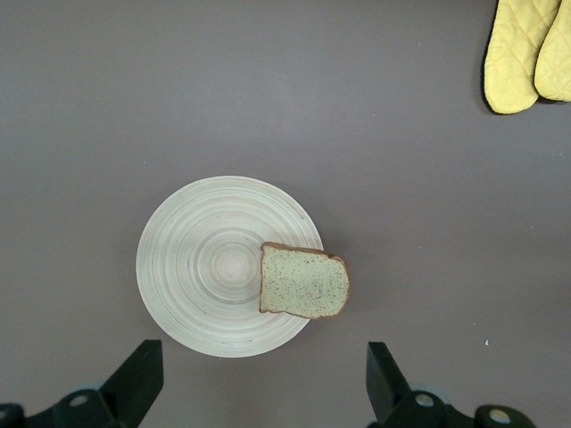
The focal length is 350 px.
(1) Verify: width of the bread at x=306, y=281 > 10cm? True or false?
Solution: true
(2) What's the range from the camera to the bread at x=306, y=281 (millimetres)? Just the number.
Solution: 535
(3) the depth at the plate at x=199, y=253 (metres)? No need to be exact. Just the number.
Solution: 0.56
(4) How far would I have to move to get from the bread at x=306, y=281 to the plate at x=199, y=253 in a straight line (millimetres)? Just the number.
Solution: 179
